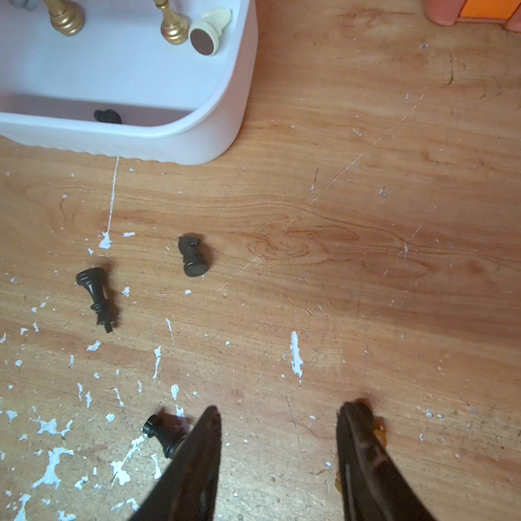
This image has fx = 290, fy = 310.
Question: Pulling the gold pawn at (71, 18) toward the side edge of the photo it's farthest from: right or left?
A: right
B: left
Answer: A

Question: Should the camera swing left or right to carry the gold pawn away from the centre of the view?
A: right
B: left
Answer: A

